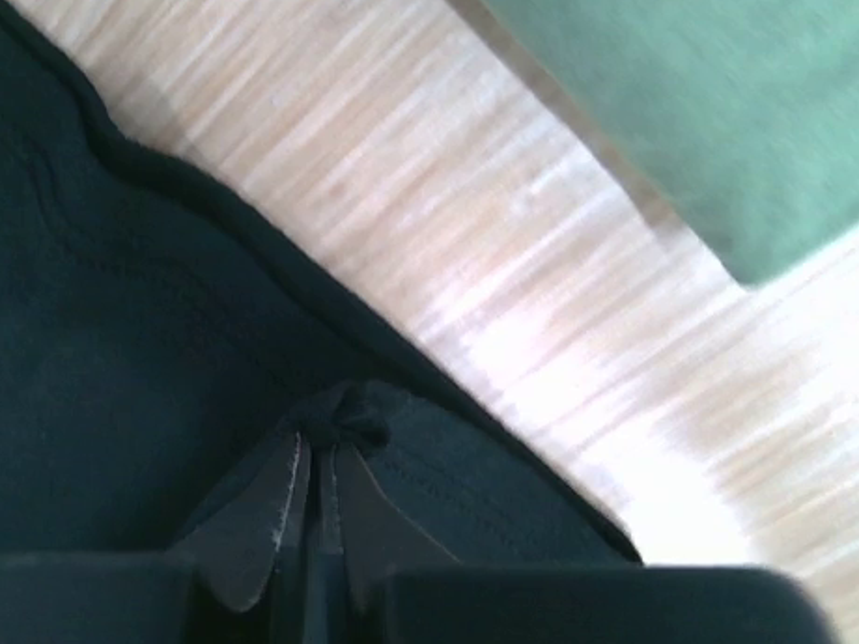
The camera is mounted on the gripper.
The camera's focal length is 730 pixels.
If the green cloth @ x=742, y=51 were picked up and set down at the fabric @ x=15, y=331, which way would it have moved across the image: left or right? left
compared to the green cloth @ x=742, y=51, is the fabric @ x=15, y=331 farther from or closer to the camera? farther
To get the green cloth @ x=742, y=51 to the fabric @ x=15, y=331, which way does it have to go in the frame: down or up? down
